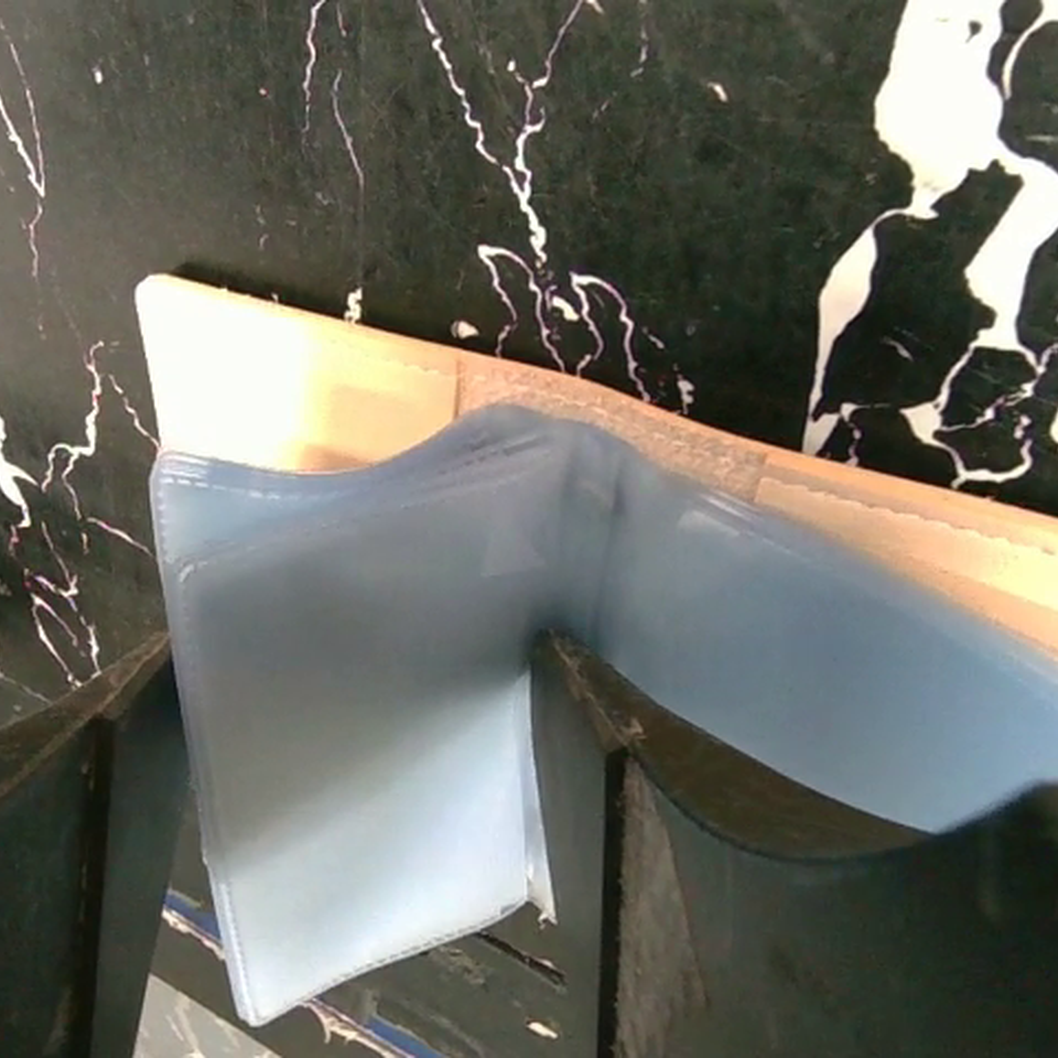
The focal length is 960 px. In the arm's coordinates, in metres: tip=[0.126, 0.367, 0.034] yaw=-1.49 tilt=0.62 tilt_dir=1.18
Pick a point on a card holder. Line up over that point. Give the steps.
Card holder: pixel (366, 585)
Where the gripper would land: (361, 651)
Gap right in the image ≈ 0.010 m
Gap up in the image ≈ 0.026 m
Image right, in the arm's axes = (cos(yaw), sin(yaw)) = (cos(-1.49), sin(-1.49)) = (0.081, -0.997)
Image up, in the arm's axes = (-sin(yaw), cos(yaw)) = (0.997, 0.081)
Move = gap right * image right + gap up * image up = 0.010 * (0.081, -0.997) + 0.026 * (0.997, 0.081) = (0.027, -0.008) m
Goal = tip + move = (0.126, 0.367) + (0.027, -0.008) = (0.153, 0.359) m
Distance to move = sqrt(0.027^2 + (-0.008)^2) = 0.028 m
Lined up already (within 0.02 m)? 0.028 >= 0.02, so no
